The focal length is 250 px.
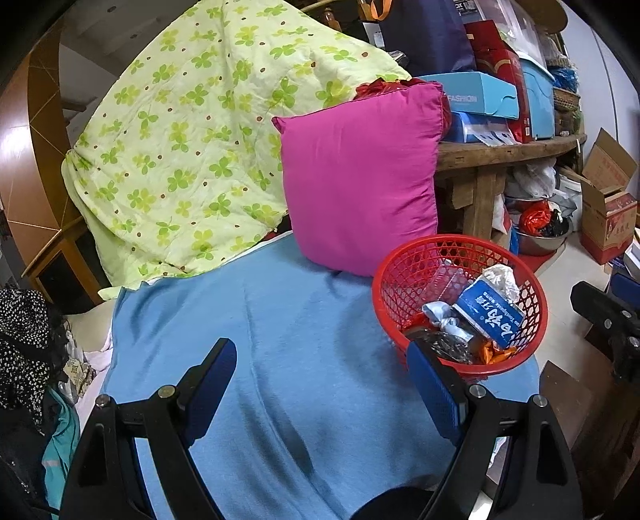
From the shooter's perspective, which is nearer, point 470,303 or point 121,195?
point 470,303

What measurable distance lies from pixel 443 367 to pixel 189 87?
121.6 cm

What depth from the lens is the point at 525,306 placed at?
0.825 ft

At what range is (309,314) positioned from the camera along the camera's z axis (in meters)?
0.485

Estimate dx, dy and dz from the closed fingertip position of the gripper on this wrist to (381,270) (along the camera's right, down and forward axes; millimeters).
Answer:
(83, -41, 192)

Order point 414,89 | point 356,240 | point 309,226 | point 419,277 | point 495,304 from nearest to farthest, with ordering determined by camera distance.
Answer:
point 495,304, point 414,89, point 419,277, point 356,240, point 309,226

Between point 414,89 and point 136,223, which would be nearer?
point 414,89

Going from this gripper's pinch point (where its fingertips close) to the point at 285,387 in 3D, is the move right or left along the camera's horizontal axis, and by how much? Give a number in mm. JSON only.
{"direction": "left", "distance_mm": 55}

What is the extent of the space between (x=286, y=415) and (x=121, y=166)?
1.145 m

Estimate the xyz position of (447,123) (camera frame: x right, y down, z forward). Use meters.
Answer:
(0.280, -0.330, 0.407)

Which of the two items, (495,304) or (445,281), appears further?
(445,281)

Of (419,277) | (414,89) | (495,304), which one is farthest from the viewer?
(419,277)

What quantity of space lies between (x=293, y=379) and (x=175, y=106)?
1.119 metres

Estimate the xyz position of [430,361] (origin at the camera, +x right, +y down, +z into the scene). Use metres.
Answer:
(0.049, 0.038, 0.095)

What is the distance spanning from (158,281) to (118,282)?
0.486m

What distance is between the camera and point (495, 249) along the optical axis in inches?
12.08

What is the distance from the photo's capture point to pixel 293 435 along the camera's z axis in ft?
0.964

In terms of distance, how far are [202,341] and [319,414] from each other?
33.4 centimetres

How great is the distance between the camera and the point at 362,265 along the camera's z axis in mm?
475

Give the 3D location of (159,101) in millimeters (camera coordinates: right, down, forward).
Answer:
(-694, -750, 692)

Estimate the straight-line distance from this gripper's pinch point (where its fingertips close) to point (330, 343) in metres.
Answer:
0.306

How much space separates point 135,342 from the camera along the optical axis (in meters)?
0.568

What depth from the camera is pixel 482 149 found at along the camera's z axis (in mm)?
396

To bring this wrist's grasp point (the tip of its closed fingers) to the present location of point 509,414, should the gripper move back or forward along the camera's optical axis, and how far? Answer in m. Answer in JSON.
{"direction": "back", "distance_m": 0.074}

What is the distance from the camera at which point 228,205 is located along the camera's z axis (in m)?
0.922

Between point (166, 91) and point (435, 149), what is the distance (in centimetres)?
110.3

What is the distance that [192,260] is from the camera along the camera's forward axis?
0.873 metres
